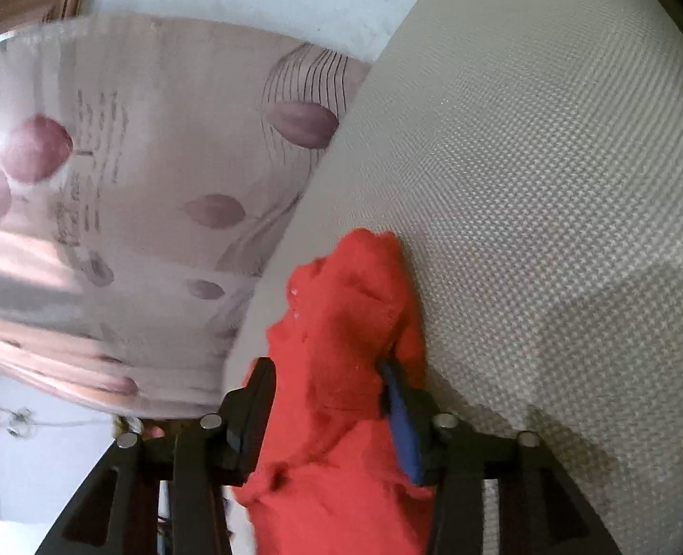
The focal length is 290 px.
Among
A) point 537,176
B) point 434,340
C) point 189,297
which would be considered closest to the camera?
point 537,176

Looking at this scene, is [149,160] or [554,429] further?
[149,160]

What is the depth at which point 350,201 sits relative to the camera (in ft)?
0.80

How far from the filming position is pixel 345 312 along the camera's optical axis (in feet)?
0.45

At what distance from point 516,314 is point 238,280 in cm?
49.7

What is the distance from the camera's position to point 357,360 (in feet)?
0.40

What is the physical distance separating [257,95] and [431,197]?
0.732 ft

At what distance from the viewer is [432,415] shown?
0.08m

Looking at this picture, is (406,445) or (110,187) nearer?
(406,445)

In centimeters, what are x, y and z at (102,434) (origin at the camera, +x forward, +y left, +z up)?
(113.3, 143.9, -94.5)

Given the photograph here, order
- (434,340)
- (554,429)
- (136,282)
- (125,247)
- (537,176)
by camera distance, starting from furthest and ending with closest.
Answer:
(136,282) > (125,247) > (434,340) > (537,176) > (554,429)

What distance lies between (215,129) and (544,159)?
30.5cm

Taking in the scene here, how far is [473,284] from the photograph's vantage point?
12.0 cm

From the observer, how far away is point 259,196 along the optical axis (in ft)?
1.17

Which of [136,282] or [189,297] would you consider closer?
[136,282]

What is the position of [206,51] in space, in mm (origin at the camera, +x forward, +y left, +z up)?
(198, 126, 223)

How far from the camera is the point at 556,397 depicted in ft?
0.24

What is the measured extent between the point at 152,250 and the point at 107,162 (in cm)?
14.7

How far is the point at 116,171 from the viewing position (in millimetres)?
253

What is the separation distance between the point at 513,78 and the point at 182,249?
41.8 cm

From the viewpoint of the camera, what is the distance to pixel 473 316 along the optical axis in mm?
117

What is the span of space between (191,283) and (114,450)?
500 millimetres

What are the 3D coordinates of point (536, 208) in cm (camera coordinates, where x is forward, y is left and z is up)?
(9.4, -7.7, 2.7)
